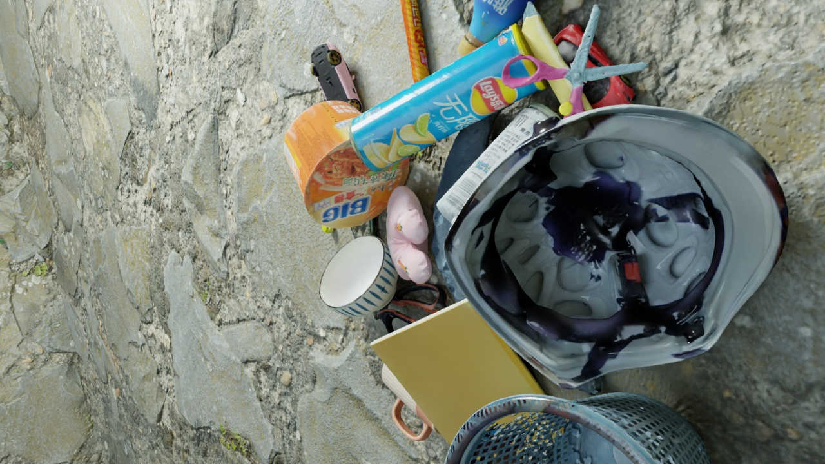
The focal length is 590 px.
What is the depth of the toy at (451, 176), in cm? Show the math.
Opposite edges: (482, 119), (591, 394)
Actual size across the line of sight ≈ 33.4 cm
Size in the image = √((591 - 482)² + (394 - 119)²) = 296 px
Distance from the camera = focal length · actual size / size in the image = 590 · 33.4 / 296 = 66.6 cm
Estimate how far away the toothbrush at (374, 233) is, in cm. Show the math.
Opposite edges: (371, 220), (376, 313)
Actual size across the line of sight ≈ 13.7 cm
Size in the image = √((376 - 371)² + (313 - 220)²) = 93 px
Distance from the camera = focal length · actual size / size in the image = 590 · 13.7 / 93 = 86.9 cm
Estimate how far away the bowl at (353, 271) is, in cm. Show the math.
Opposite edges: (359, 237), (359, 316)
Actual size across the line of sight ≈ 11.0 cm
Size in the image = 316 - 237 = 79 px
Distance from the camera = focal length · actual size / size in the image = 590 · 11.0 / 79 = 82.2 cm
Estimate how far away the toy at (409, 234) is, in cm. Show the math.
Opposite edges: (404, 185), (414, 282)
Actual size across the line of sight ≈ 12.2 cm
Size in the image = √((414 - 404)² + (282 - 185)²) = 98 px
Distance from the camera = focal length · actual size / size in the image = 590 · 12.2 / 98 = 73.4 cm
